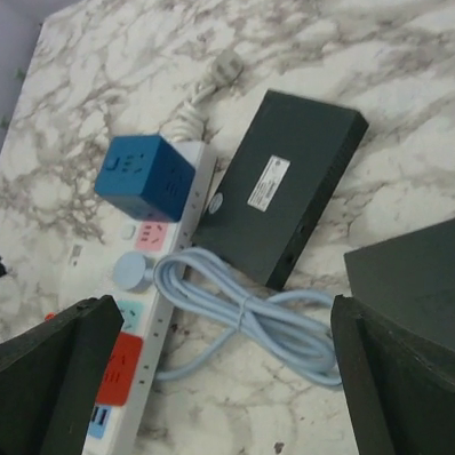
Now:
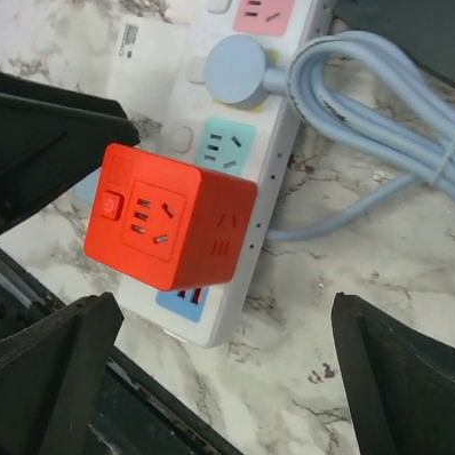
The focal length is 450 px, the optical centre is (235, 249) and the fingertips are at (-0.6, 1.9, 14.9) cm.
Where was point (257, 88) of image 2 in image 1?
[141, 279]
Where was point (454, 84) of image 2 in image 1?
[249, 276]
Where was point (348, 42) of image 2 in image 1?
[183, 256]
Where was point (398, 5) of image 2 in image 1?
[221, 235]
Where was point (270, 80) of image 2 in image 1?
[148, 275]
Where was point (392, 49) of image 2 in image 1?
[213, 257]
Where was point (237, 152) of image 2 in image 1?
[132, 319]
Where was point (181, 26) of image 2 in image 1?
[107, 246]
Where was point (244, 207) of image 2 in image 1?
[132, 351]
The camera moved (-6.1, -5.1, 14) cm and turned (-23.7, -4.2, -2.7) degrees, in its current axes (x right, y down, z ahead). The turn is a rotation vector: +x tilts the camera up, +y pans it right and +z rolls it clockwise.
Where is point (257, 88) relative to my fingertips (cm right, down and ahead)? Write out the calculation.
Match in image 1: (141, 279)
Lens distortion: small
Corrected for the turn = (141, 279) rotated by (23.7, 4.2, 2.7) degrees = (174, 83)
Shift in x = 174 - 257 = -83 px
Pixels from centre = 174 - 235 = -61 px
Depth = (focal length * move right - pixels from centre * move ahead) / shift = (450 * (-6.1) - (-61) * 14) / (-83) = (-2745 - (-854)) / (-83) = -1891 / (-83) = 22.8 cm
Right of the camera = (x - centre x) * depth / focal length = (257 - 235) * 22.8 / 450 = 1.1 cm
Down from the camera = (y - centre y) * depth / focal length = (88 - 249) * 22.8 / 450 = -8.2 cm
Offset = (right, down, depth) - fingertips = (1.1, -8.2, 22.8) - (-0.6, 1.9, 14.9) = (1.7, -10.1, 7.9) cm
Is that point where the fingertips would close? no
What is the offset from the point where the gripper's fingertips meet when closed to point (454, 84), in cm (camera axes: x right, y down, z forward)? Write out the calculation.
Match in image 1: (249, 276)
Lens distortion: small
Corrected for the turn = (249, 276) rotated by (23.7, 4.2, 2.7) degrees = (288, 84)
Shift in x = 288 - 454 = -166 px
Pixels from centre = 288 - 235 = 53 px
Depth = (focal length * move right - pixels from centre * move ahead) / shift = (450 * (-6.1) - 53 * 14) / (-166) = (-2745 - 742) / (-166) = -3487 / (-166) = 21.0 cm
Right of the camera = (x - centre x) * depth / focal length = (454 - 235) * 21.0 / 450 = 10.2 cm
Down from the camera = (y - centre y) * depth / focal length = (84 - 249) * 21.0 / 450 = -7.7 cm
Offset = (right, down, depth) - fingertips = (10.2, -7.7, 21.0) - (-0.6, 1.9, 14.9) = (10.8, -9.6, 6.1) cm
Is that point where the fingertips would close? no
